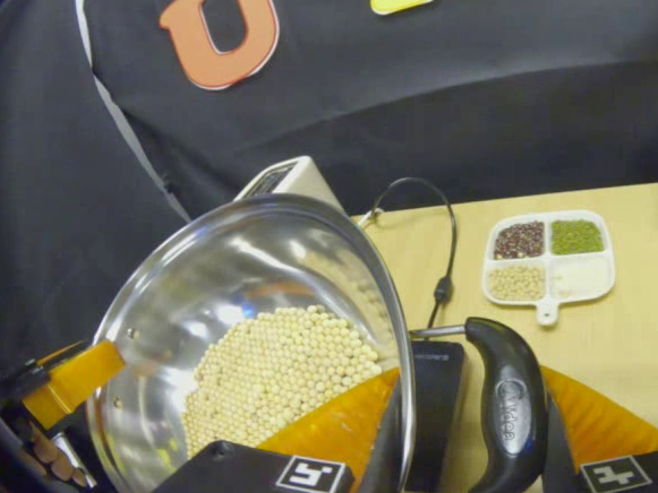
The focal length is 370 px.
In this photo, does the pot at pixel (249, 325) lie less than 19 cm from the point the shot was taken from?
No.
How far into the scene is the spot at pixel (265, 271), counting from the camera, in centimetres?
27.6 cm.
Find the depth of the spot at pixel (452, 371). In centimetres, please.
30.7 cm.
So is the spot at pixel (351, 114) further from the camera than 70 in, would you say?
No.
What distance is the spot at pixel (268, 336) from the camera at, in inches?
10.4 in.
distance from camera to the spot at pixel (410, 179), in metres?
0.692 m.
